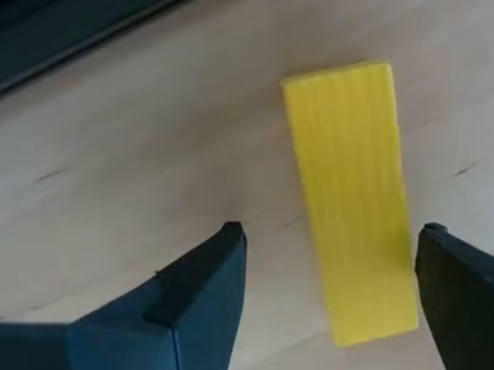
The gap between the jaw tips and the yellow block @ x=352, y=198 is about 0.018 metres.
